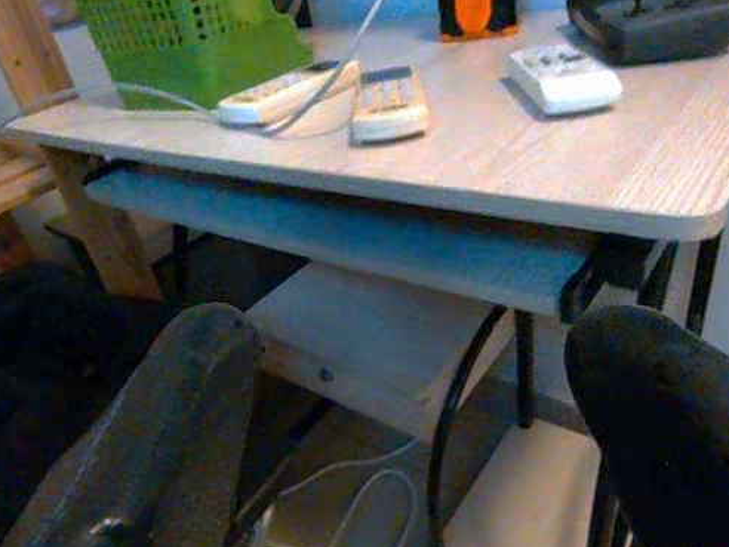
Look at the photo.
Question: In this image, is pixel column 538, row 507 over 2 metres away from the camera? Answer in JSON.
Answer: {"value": false}

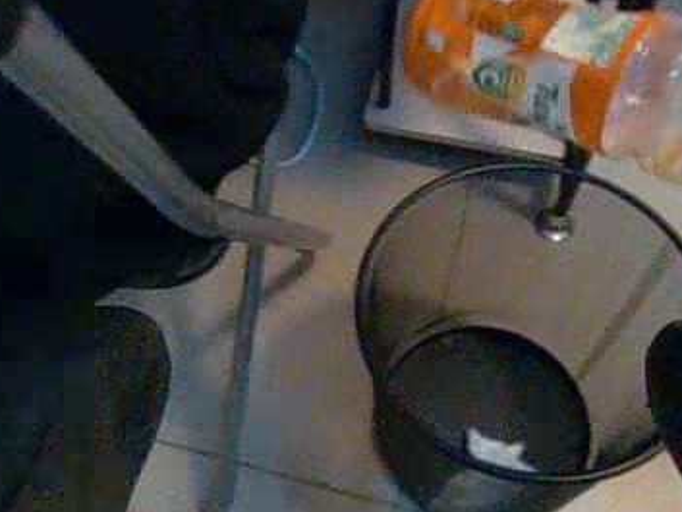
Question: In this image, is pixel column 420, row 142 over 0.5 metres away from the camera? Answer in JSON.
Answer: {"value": true}

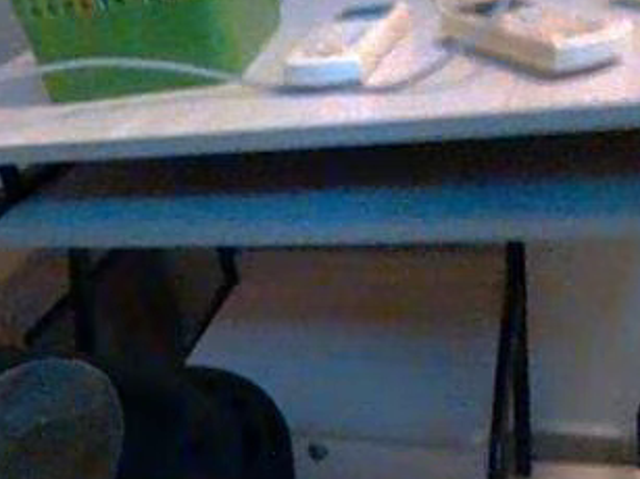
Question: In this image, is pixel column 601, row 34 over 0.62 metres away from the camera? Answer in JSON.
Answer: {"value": false}

